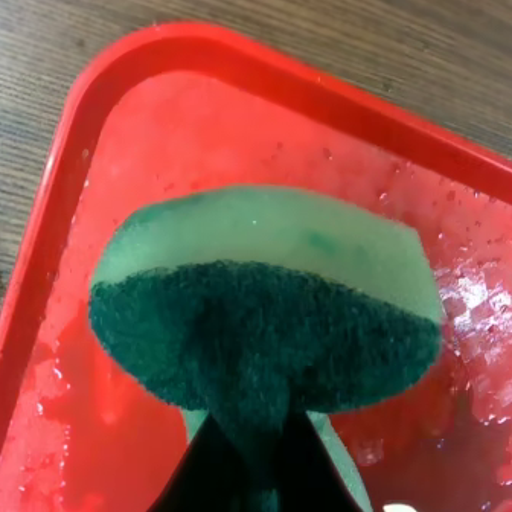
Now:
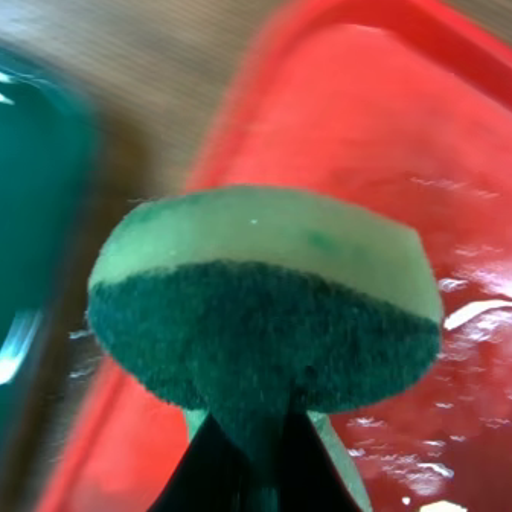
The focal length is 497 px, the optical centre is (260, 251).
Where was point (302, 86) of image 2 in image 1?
[131, 136]
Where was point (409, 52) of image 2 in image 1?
[237, 89]
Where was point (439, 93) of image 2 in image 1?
[276, 126]
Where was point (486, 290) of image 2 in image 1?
hidden
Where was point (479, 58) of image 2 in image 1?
[305, 88]
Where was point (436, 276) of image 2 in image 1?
hidden
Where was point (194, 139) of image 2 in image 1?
[25, 204]
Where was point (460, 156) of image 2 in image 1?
[311, 184]
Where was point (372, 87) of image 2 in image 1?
[205, 128]
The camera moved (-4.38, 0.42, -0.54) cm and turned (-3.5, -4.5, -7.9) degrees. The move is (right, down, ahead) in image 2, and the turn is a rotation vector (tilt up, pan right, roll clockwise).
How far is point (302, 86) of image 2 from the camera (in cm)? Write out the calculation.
Same point in image 1: (131, 136)
Lens distortion: small
Without the rotation = (131, 136) rotated by (3.5, 4.5, 7.9) degrees = (189, 92)
Shift in x = 189 - 302 = -113 px
Pixels from centre = 189 - 260 = -71 px
Depth = (focal length × move right - pixels from centre × move ahead) / shift = (497 × (-4.38) - (-71) × (-0.54)) / (-113) = (-2176.86 - 38.34) / (-113) = -2215.2 / (-113) = 19.6 cm
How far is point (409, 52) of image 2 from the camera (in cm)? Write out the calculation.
Same point in image 1: (237, 89)
Lens distortion: small
Without the rotation = (237, 89) rotated by (3.5, 4.5, 7.9) degrees = (301, 56)
Shift in x = 301 - 409 = -108 px
Pixels from centre = 301 - 260 = 41 px
Depth = (focal length × move right - pixels from centre × move ahead) / shift = (497 × (-4.38) - 41 × (-0.54)) / (-108) = (-2176.86 - (-22.14)) / (-108) = -2154.72 / (-108) = 20.0 cm
